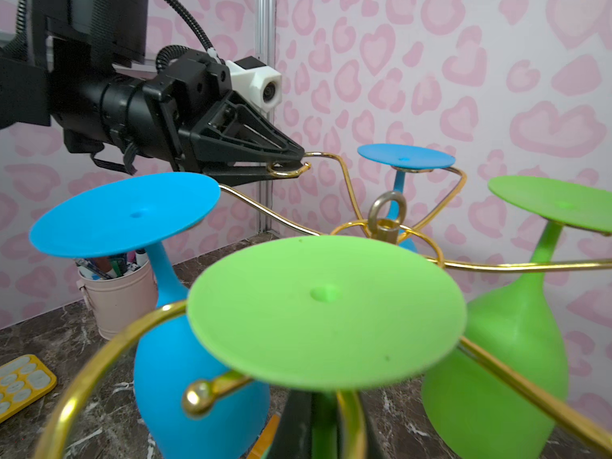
depth to the surface at (262,39): 64 cm
depth to the surface at (197,66): 20 cm
depth to the surface at (50,400): 38 cm
depth to the surface at (430,4): 42 cm
depth to the surface at (493,224): 42 cm
depth to the surface at (556,86): 33 cm
